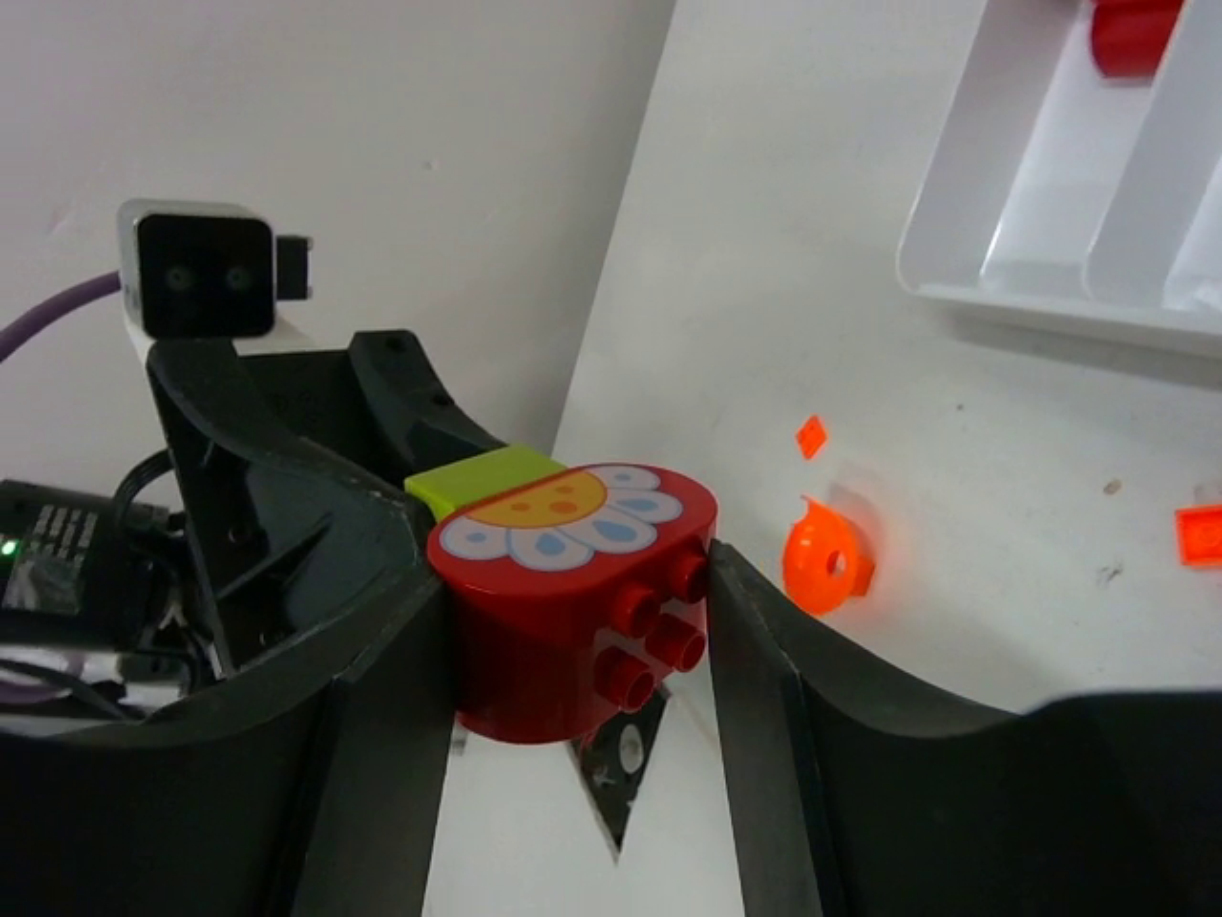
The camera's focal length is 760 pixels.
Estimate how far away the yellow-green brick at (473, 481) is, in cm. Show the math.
Real size: about 3.1 cm
Opposite edges: (421, 499), (548, 457)
Apparent size = sqrt((548 - 421)^2 + (499 - 457)^2) = 134 px
Distance = focal length * real size / apparent size = 760 * 3.1 / 134 = 17.6 cm
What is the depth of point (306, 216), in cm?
67.1
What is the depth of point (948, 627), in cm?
28.5
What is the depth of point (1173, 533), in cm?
21.9
